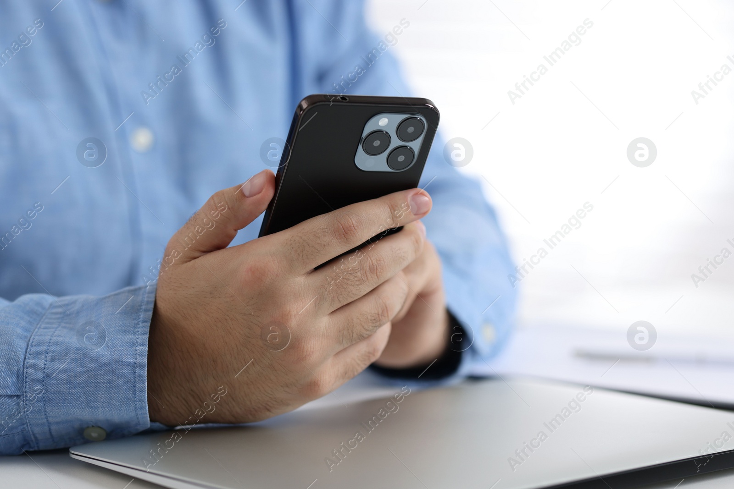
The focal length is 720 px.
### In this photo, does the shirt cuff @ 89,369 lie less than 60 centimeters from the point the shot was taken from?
yes

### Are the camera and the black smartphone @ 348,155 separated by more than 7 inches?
yes

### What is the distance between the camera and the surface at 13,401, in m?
0.363 meters

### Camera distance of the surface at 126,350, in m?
0.365 meters

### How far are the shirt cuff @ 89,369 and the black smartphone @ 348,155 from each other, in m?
0.171 meters

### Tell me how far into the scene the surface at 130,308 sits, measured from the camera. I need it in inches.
14.8 inches

